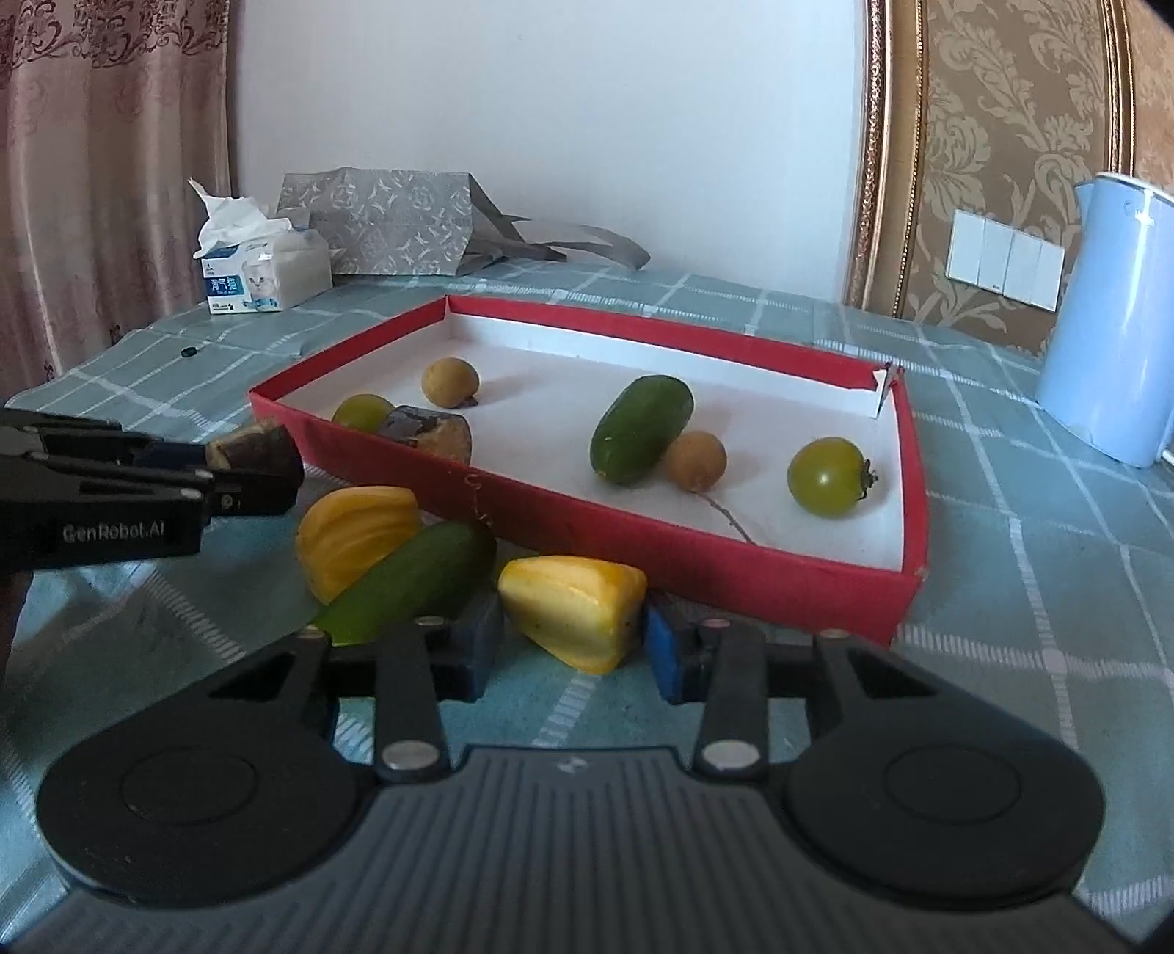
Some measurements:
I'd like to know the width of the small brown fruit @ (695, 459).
2.6 cm

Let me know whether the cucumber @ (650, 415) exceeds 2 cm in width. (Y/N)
Y

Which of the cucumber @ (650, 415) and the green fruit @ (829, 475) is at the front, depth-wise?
the green fruit

